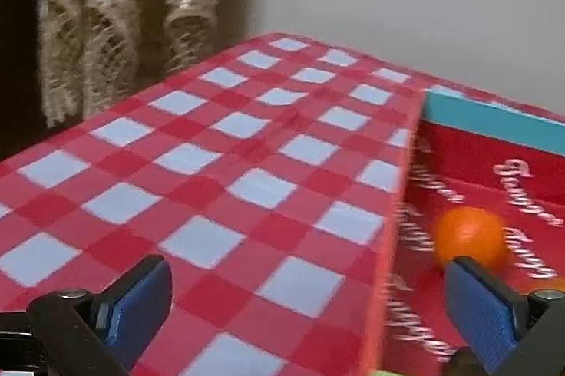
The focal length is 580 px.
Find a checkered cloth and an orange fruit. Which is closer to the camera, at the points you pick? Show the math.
Checkered cloth: pixel (256, 166), depth ≈ 34.9 cm
Orange fruit: pixel (474, 232), depth ≈ 25.8 cm
Depths: 25.8 < 34.9
Answer: orange fruit
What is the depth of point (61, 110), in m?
0.61
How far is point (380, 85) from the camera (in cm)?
51.0
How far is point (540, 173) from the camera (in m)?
0.35
